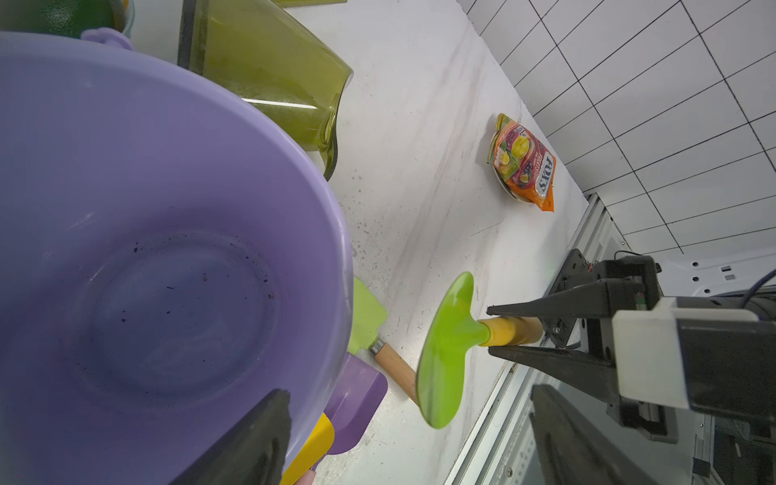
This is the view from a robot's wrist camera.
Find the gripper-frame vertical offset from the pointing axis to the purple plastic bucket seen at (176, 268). 43 mm down
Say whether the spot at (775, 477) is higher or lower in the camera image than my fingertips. Lower
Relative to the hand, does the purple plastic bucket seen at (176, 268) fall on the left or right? Left
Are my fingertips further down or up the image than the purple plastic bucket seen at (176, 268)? Down
